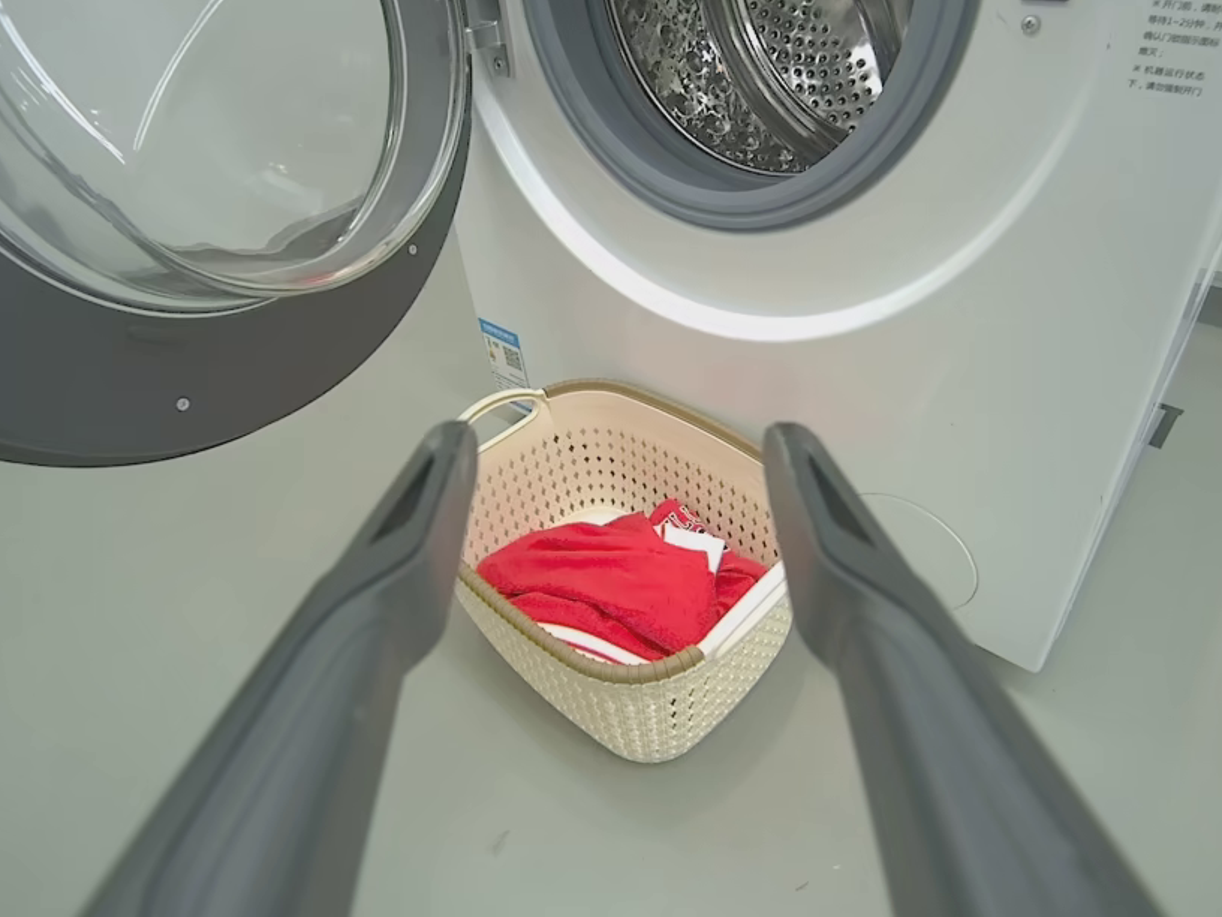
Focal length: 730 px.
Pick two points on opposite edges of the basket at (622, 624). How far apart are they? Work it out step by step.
Physical size ≈ 29.4 cm
Opposite edges: (619, 755), (629, 388)
Size in pixels = √((629 - 619)² + (755 - 388)²) = 367 px
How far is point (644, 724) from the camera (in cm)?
47.8
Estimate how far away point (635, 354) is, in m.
0.628
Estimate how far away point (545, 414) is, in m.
0.660
